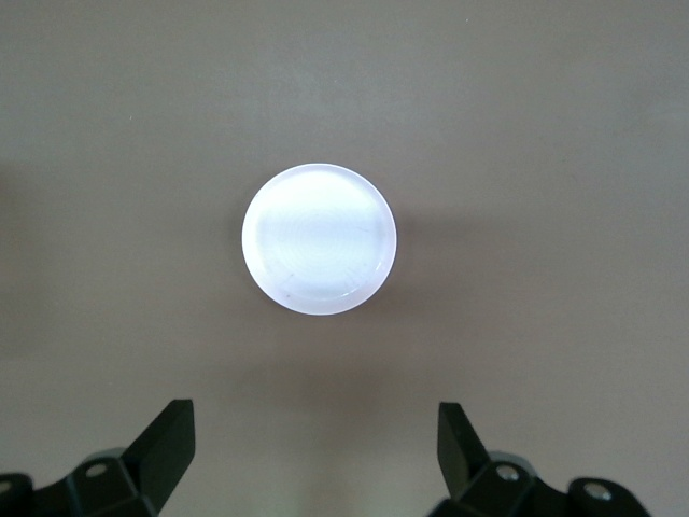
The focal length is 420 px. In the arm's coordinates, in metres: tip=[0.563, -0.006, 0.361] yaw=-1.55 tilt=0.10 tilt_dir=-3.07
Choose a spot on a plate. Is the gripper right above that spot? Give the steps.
Plate: pixel (319, 234)
Where the gripper would land: (333, 246)
Gap right in the picture ≈ -0.018 m
Gap up in the picture ≈ 0.015 m
Picture right, in the arm's axes = (cos(yaw), sin(yaw)) = (cos(-1.55), sin(-1.55)) = (0.021, -1.000)
Picture up, in the arm's axes = (-sin(yaw), cos(yaw)) = (1.000, 0.021)
Move = gap right * picture right + gap up * picture up = -0.018 * (0.021, -1.000) + 0.015 * (1.000, 0.021) = (0.015, 0.018) m
Target = tip + move = (0.563, -0.006) + (0.015, 0.018) = (0.578, 0.012) m
Distance to move = sqrt(0.015^2 + 0.018^2) = 0.023 m
Lined up (within 0.02 m)? 0.023 >= 0.02, so no
